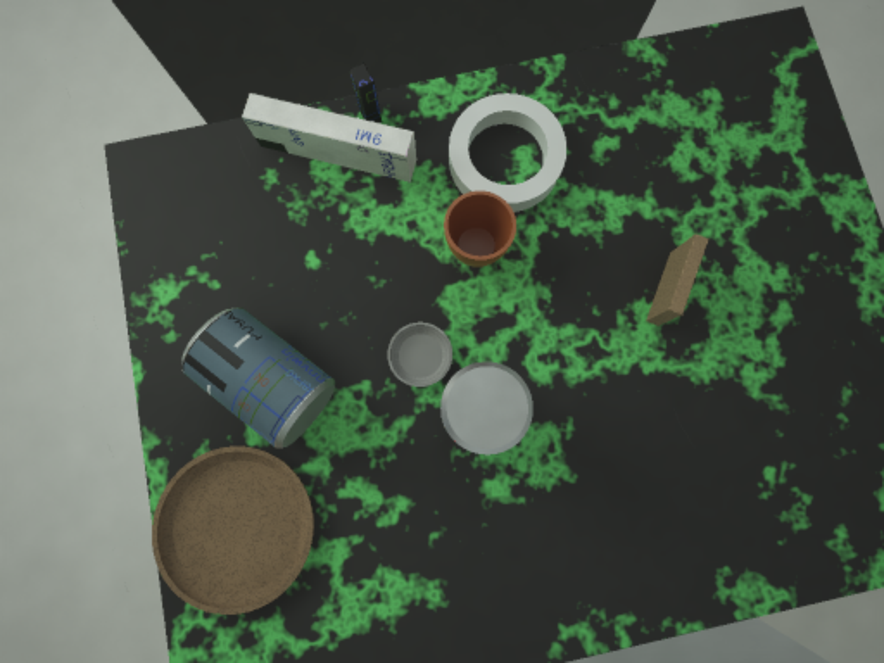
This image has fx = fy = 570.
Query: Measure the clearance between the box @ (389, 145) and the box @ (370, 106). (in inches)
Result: 0.8 in
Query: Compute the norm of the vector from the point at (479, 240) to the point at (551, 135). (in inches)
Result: 4.8 in
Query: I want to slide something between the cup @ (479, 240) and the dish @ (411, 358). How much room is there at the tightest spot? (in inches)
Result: 2.5 in
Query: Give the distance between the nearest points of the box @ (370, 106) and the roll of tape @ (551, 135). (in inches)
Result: 2.9 in
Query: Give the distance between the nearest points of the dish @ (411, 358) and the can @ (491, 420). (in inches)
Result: 0.4 in
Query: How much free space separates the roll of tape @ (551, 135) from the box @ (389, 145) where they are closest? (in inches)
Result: 1.3 in
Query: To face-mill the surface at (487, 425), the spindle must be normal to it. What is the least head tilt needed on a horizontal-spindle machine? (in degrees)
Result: 90 deg
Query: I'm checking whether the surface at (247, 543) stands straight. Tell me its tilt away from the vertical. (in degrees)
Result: 90 deg
